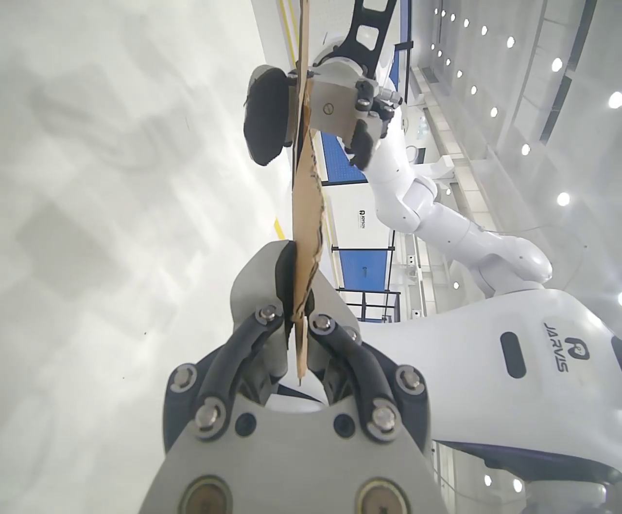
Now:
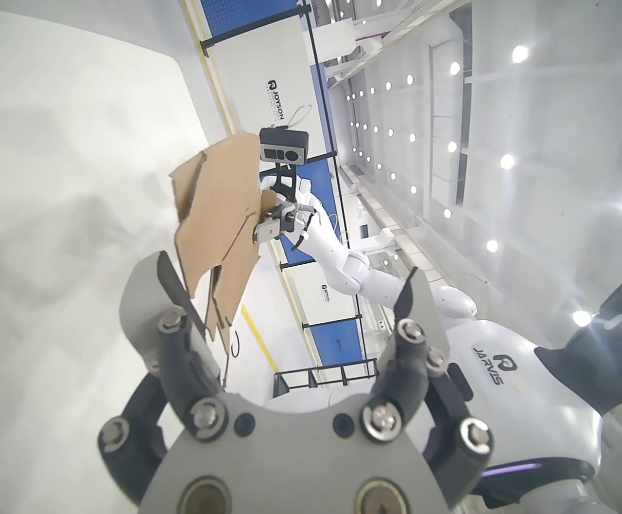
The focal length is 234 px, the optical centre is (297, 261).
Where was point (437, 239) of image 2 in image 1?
[503, 179]
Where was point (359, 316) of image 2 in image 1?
[392, 248]
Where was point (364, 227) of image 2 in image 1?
[421, 150]
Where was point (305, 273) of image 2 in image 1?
[347, 194]
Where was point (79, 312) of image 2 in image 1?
[66, 212]
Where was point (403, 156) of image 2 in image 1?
[492, 64]
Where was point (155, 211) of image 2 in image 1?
[171, 83]
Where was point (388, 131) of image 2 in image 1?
[482, 28]
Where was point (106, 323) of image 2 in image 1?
[106, 229]
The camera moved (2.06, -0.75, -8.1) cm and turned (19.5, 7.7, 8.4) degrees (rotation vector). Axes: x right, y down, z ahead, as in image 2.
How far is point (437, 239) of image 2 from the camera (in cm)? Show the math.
Match in image 1: (503, 179)
Lens distortion: too large to triangulate
Estimated depth ≈ 536.6 cm
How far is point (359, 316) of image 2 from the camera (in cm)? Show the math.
Match in image 1: (392, 248)
Lens distortion: small
With the camera's turn undone = (392, 248) rotated by (-19.5, -7.7, -8.4) degrees = (362, 316)
Shift in x = 362 - 359 = 3 px, too small to triangulate
Estimated depth ≈ 408.1 cm
